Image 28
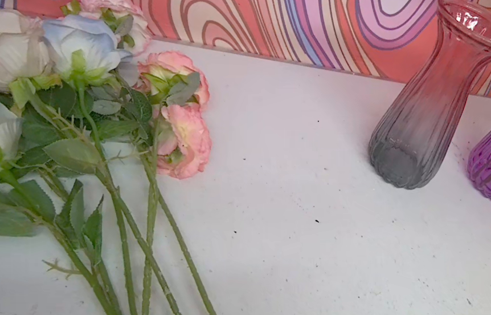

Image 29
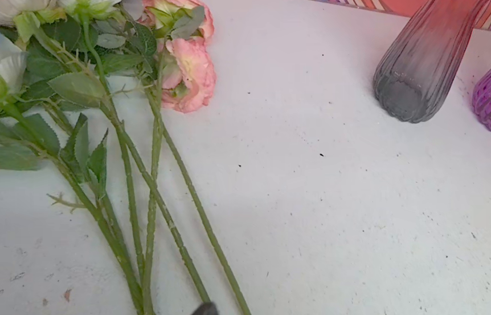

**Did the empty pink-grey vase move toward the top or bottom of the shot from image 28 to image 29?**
Top

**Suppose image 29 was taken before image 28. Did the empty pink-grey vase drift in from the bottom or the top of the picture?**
The top

